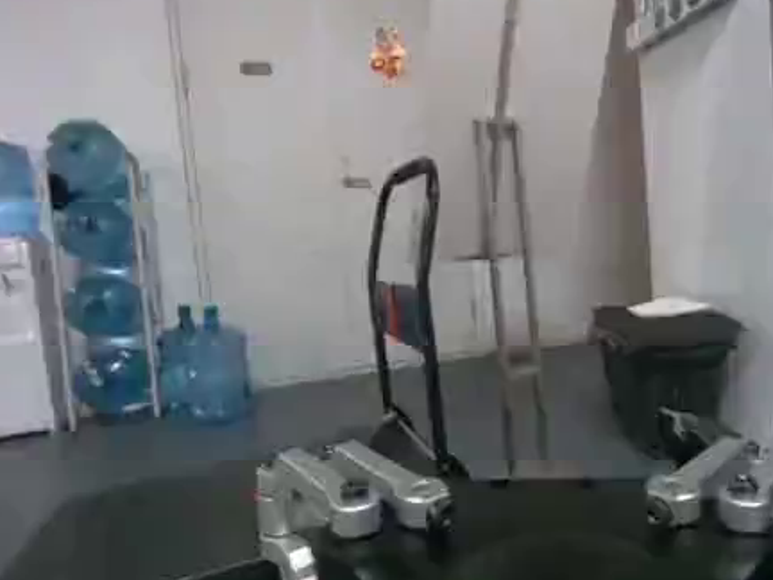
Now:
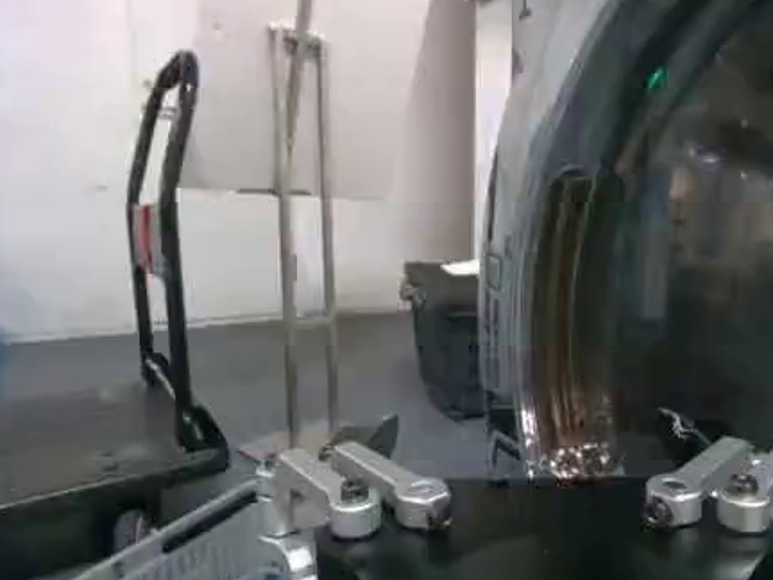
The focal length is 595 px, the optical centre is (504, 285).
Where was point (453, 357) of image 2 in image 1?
[646, 394]
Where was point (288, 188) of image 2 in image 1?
[496, 253]
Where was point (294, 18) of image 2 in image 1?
[493, 107]
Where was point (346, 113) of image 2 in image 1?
[539, 181]
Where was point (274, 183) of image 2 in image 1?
[483, 249]
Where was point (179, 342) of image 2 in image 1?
[437, 401]
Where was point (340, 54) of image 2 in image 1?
[529, 129]
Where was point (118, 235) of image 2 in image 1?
[332, 293]
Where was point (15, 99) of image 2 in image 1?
[253, 190]
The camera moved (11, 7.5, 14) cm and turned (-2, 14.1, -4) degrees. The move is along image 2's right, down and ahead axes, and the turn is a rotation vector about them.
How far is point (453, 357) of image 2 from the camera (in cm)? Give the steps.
Match in image 1: (646, 394)
Lens distortion: small
Corrected for the turn = (646, 394) rotated by (2, -14.1, 4) degrees = (490, 374)
Shift in x = 490 - 453 = 37 px
Pixels from centre = 490 - 504 = -14 px
Depth = (focal length × move right - pixels from centre × move ahead) / shift = (595 × 11 - (-14) × 14) / 37 = (6545 - (-196)) / 37 = 6741 / 37 = 182.2 cm
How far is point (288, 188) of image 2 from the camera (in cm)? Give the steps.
Match in image 1: (496, 253)
Lens distortion: small
Corrected for the turn = (496, 253) rotated by (2, -14.1, 4) degrees = (349, 225)
Shift in x = 349 - 288 = 61 px
Pixels from centre = 349 - 504 = -155 px
Depth = (focal length × move right - pixels from centre × move ahead) / shift = (595 × 11 - (-155) × 14) / 61 = (6545 - (-2170)) / 61 = 8715 / 61 = 142.9 cm
